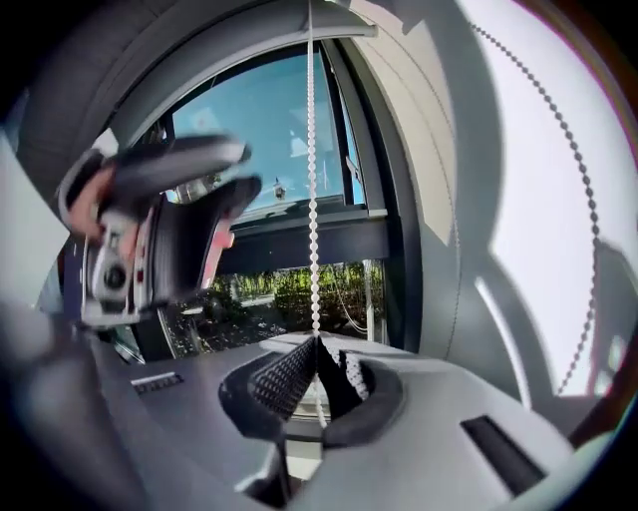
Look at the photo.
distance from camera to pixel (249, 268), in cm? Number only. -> 28.9
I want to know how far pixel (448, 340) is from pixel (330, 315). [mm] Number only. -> 1776
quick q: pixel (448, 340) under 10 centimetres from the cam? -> no
